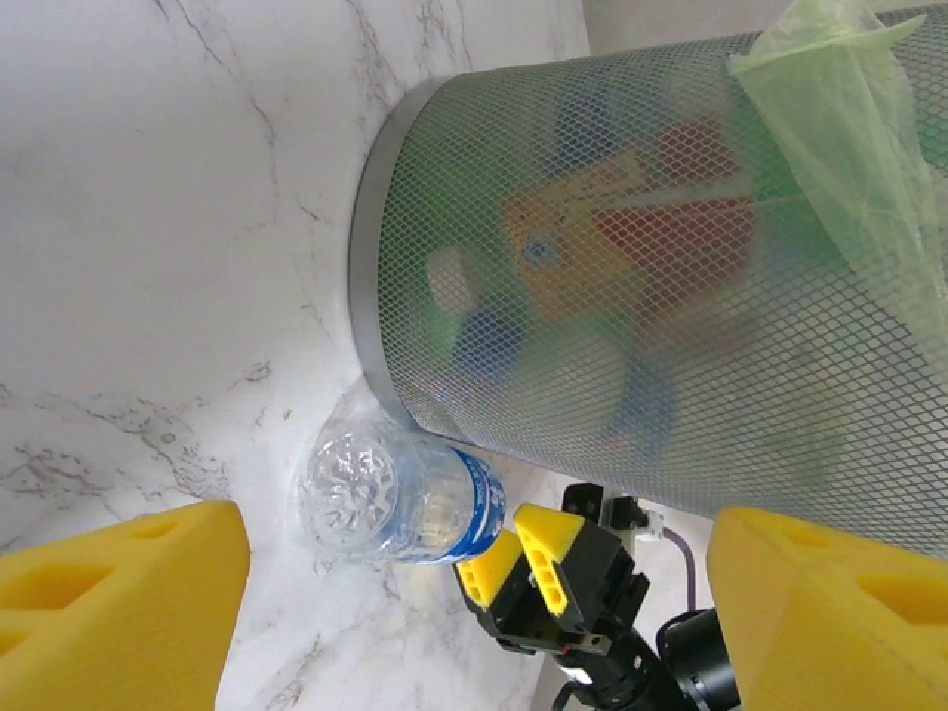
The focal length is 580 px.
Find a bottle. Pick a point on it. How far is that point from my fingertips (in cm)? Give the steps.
Where the fingertips would meet: at (477, 533), depth ≈ 9.5 cm
Bottle: at (382, 492), depth ≈ 32.7 cm
Forward = object depth − fingertip depth = 32.7 − 9.5 = 23.2 cm
Right of the fingertips ≈ -5.1 cm
Down from the fingertips ≈ 4.9 cm
Straight-line distance = √(forward² + right² + down²) = √(23.2² + (-5.1)² + 4.9²) = 24.3 cm
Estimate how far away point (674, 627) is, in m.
0.395
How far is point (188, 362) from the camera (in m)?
0.206
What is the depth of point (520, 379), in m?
0.249
